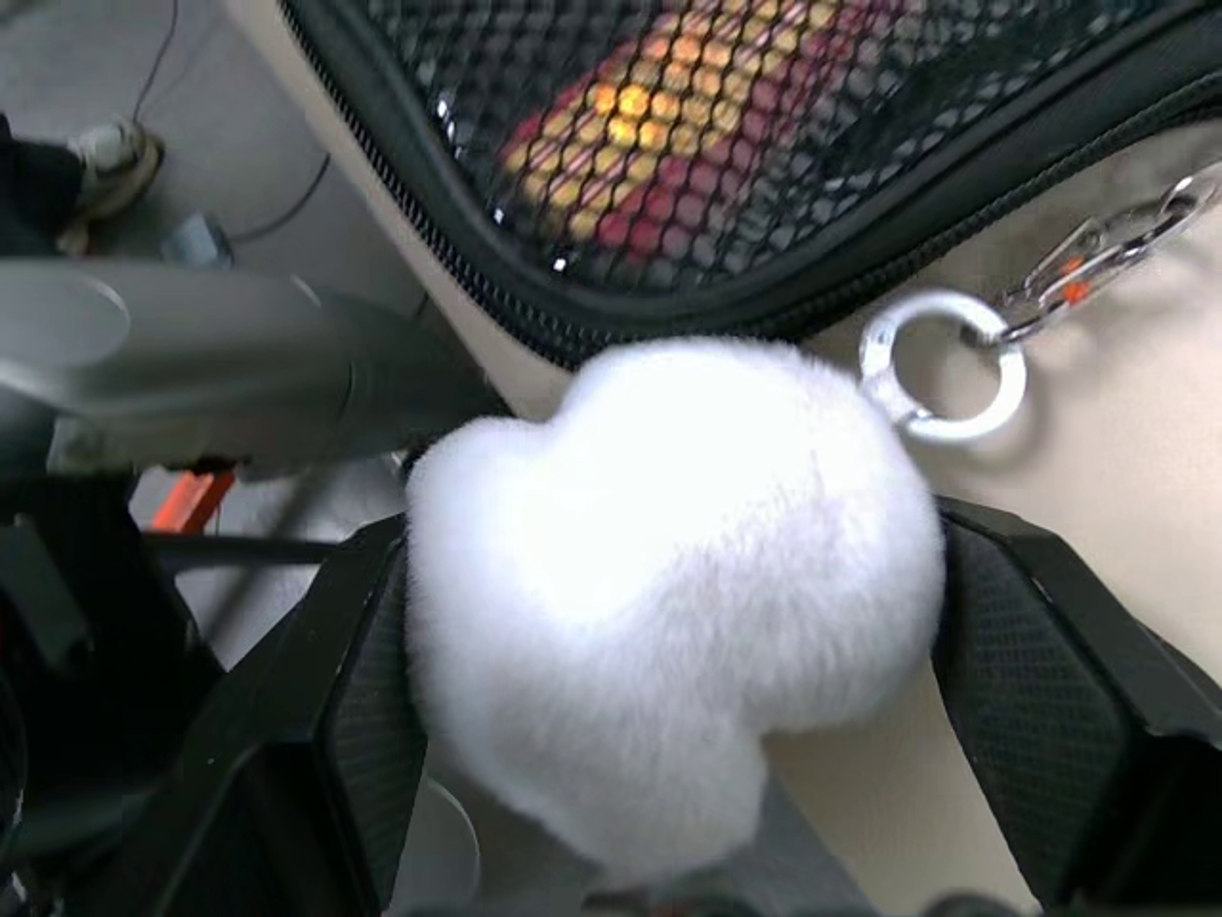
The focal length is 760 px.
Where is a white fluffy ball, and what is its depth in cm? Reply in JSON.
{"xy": [671, 595], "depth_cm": 7.1}
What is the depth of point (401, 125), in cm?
10.8
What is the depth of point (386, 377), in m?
0.405
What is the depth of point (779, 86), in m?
0.105
